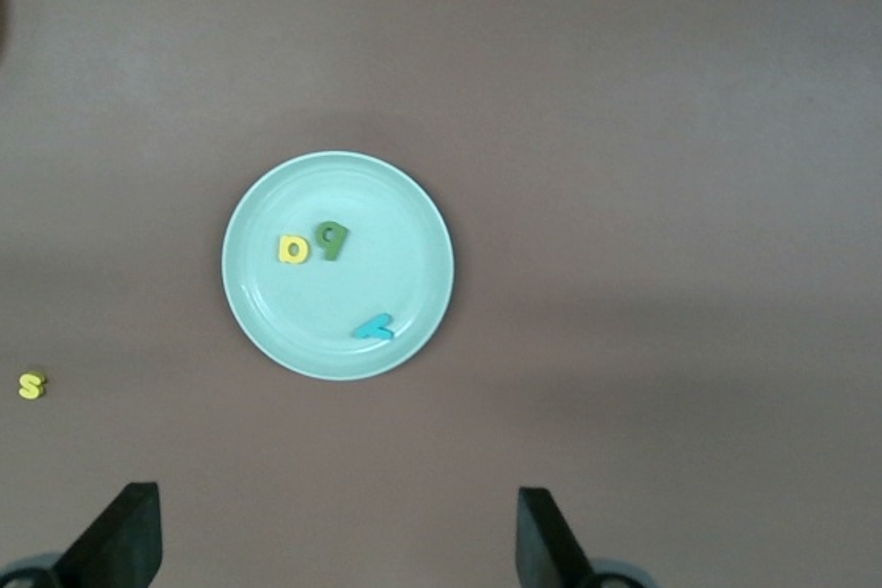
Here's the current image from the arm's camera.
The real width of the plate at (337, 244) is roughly 19.9 cm.
